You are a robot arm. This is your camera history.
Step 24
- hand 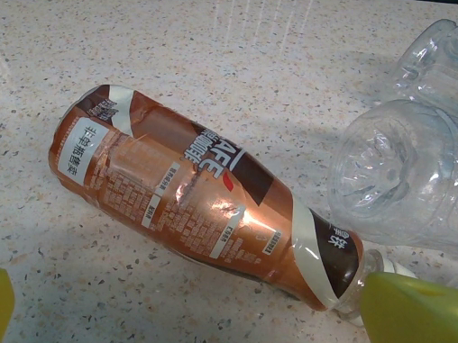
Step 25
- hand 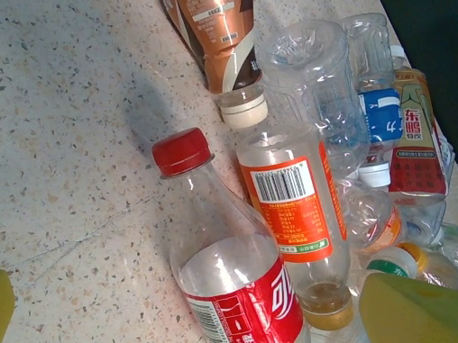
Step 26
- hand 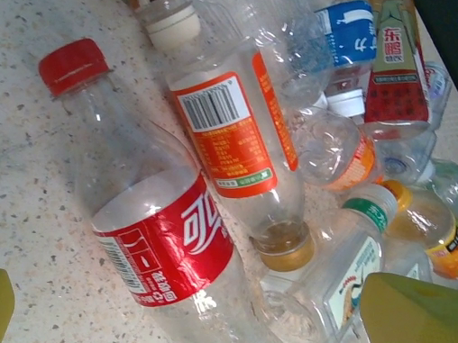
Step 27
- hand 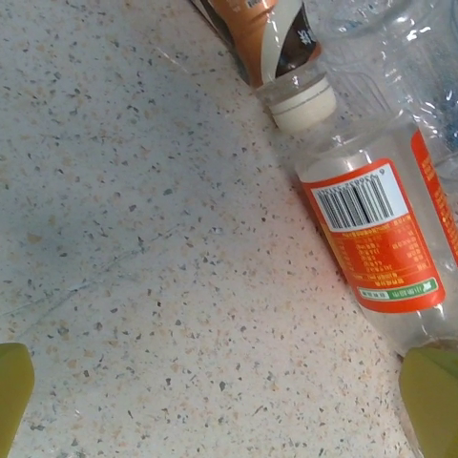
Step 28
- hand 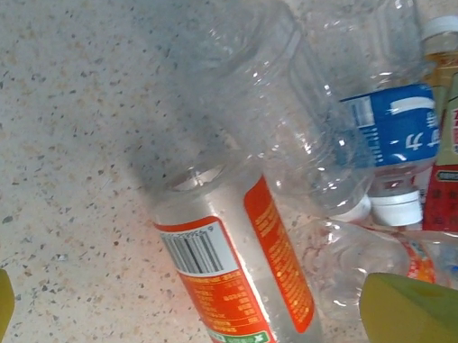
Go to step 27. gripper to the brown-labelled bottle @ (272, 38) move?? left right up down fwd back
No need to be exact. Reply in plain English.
To get to the brown-labelled bottle @ (272, 38): 25 millimeters right, 73 millimeters up and 122 millimeters forward.
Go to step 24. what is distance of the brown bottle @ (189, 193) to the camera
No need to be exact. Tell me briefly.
137 millimeters or so.
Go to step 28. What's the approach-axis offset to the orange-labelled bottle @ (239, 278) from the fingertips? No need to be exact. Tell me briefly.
Approximately 43 millimeters.
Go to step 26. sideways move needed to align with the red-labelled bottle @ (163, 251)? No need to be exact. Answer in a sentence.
It's 10 millimeters left.
